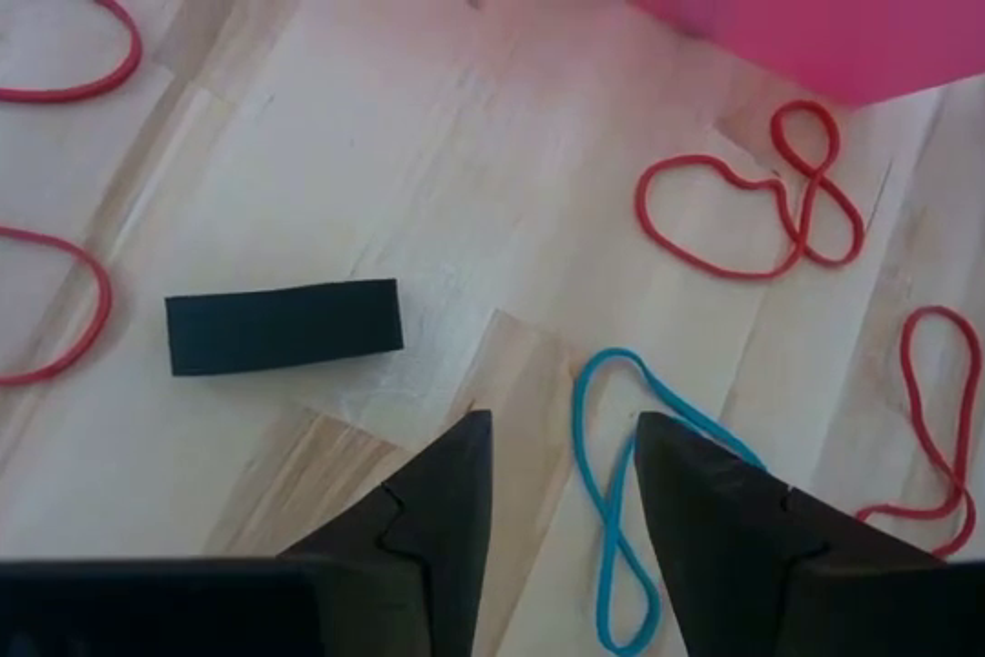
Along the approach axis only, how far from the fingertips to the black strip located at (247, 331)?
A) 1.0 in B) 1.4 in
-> B
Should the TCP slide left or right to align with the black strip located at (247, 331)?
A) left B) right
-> A
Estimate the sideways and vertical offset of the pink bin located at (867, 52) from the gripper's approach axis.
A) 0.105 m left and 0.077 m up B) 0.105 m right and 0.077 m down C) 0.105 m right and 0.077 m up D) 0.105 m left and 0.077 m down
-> C
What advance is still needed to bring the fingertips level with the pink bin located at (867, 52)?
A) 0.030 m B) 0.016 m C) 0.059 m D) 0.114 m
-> D
